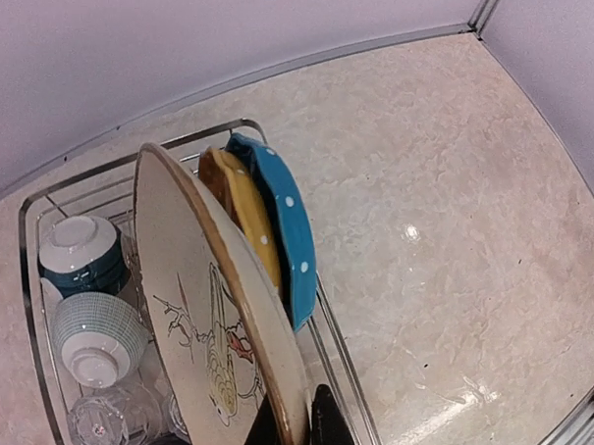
**Question:** From this vantage point, how far off is point (228, 187)? I need it in centimeters. Number only.
**Answer:** 25.0

**Question:** Point (420, 216) is how far from point (189, 17)? I need it in centimeters. Number only.
**Answer:** 41.4

**Question:** What is the Euclidean distance between point (488, 331) and point (466, 163)? I need it in centimeters. Number only.
**Answer:** 25.5

**Question:** For this image, determine the depth of point (420, 216). I need it in centimeters. Number only.
**Answer:** 45.7

**Question:** If you measured from the camera, would point (371, 399) or point (466, 163) be closer?
**Answer:** point (371, 399)

**Question:** Tell me the distance from the viewpoint to point (488, 331). I need it in centimeters. Number only.
**Answer:** 40.5

**Question:** Estimate the distance between the camera and point (189, 17). I need it in centimeters. Number only.
**Answer:** 39.2

